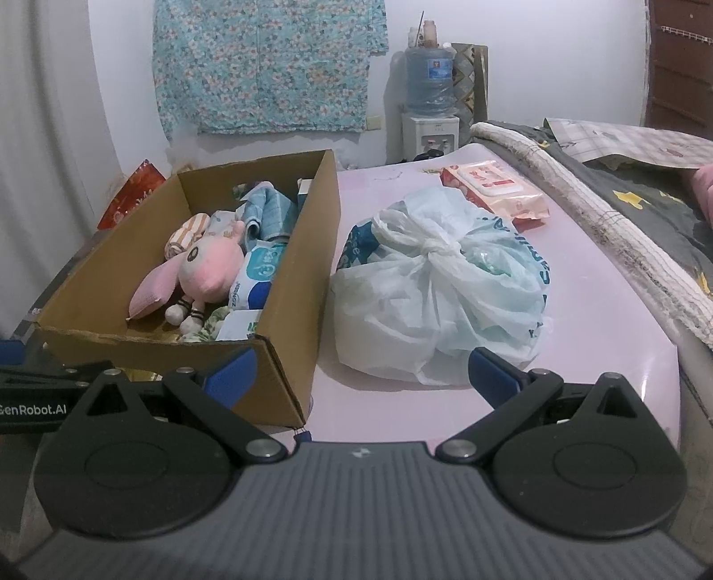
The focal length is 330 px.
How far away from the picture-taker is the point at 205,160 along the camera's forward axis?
1.724 metres

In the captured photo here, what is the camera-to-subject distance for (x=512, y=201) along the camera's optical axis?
1.489 ft

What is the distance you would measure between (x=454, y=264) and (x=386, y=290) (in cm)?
6.2

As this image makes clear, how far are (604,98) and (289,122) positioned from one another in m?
2.231

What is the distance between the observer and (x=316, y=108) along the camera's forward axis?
1682 mm

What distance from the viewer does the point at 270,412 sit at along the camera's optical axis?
0.238m

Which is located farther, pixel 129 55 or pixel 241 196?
pixel 129 55

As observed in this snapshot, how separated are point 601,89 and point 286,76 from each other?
2.164 meters

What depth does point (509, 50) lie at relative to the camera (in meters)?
1.497

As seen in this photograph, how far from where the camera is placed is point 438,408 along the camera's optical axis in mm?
264

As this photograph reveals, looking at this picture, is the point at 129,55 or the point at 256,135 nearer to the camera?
the point at 129,55

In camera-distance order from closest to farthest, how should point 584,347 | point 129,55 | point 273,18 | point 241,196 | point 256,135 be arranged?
point 584,347 < point 241,196 < point 129,55 < point 273,18 < point 256,135

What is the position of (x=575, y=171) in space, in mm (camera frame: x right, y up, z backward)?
(423, 205, -533)

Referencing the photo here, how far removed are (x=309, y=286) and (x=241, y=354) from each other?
0.188m

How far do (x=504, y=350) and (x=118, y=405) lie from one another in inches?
10.90

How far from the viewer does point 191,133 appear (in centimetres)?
159.1

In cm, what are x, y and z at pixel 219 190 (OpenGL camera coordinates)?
(-24.4, 14.4, -51.4)

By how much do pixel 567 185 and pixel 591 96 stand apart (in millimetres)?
2053

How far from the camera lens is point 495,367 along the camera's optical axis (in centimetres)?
10.0

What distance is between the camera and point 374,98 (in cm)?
170.7

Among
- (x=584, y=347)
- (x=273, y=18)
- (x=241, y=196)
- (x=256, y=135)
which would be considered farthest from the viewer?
(x=256, y=135)

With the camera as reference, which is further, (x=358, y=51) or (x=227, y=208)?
(x=358, y=51)

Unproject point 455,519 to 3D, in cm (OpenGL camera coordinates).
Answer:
(1.4, -3.7, -3.9)
